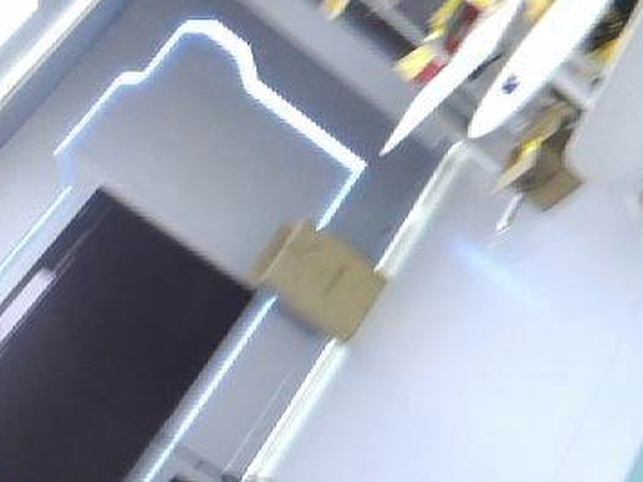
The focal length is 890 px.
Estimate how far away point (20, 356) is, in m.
4.061
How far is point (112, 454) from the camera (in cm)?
416.2
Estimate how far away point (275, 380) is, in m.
4.506
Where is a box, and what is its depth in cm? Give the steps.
Pixel: (324, 280)
Endpoints: (270, 245), (368, 310)
Size in the image = √((368 − 270)² + (310 − 245)²) = 118 px
Real size ≈ 59.3 cm
Distance = focal length × real size / size in the image = 890 × 59.3 / 118 = 447.3 cm
